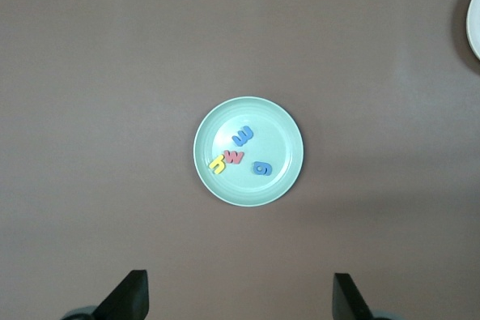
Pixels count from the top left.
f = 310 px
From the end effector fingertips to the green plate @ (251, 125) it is 0.443 meters.
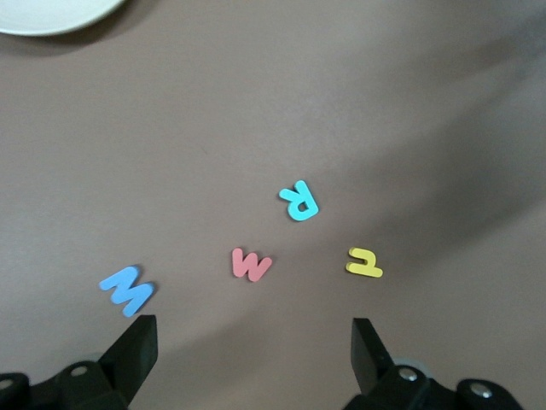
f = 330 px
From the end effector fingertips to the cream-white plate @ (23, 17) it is 0.308 meters.
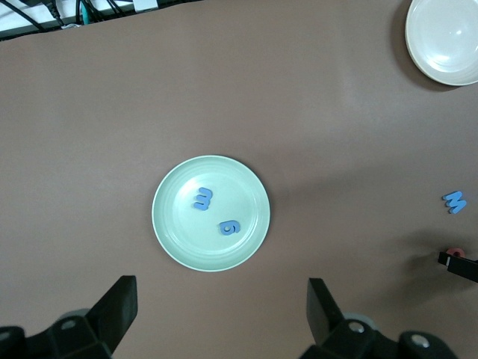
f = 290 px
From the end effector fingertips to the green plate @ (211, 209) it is 0.349 meters.
